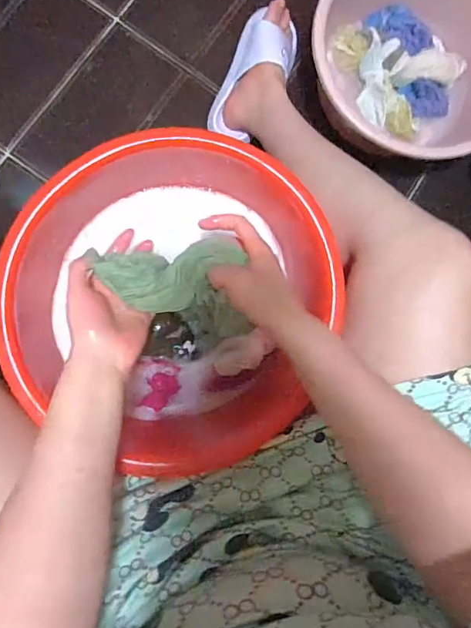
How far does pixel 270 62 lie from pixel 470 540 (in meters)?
0.679

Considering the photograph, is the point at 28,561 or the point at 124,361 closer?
the point at 28,561

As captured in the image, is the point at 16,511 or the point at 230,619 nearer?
the point at 16,511

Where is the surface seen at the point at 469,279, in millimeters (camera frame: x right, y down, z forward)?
(235, -37, 458)

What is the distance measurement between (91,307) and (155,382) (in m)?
0.191

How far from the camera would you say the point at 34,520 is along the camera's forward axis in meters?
0.336

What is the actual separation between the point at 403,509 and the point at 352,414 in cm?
7.5

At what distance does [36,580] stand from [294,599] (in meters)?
0.204

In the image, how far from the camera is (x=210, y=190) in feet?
1.913

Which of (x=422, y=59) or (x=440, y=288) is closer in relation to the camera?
(x=440, y=288)

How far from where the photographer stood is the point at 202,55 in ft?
2.617

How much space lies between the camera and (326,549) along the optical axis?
459 mm

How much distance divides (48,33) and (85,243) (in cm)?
49.3

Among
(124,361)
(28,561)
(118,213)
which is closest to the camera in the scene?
(28,561)

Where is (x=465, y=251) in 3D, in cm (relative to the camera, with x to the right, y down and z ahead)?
(23.3, -6.6, 45.8)

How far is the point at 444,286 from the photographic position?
457 millimetres

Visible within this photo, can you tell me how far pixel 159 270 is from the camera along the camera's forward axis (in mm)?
449

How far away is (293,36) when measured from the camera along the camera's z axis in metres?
0.729

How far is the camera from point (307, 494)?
0.486 m

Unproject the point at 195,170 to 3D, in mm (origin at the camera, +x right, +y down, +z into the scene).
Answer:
(-53, -190, 568)

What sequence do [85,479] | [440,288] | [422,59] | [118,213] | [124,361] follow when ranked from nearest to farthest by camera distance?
[85,479] < [124,361] < [440,288] < [118,213] < [422,59]

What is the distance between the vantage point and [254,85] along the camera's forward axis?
0.669 meters

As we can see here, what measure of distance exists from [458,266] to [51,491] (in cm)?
41.5
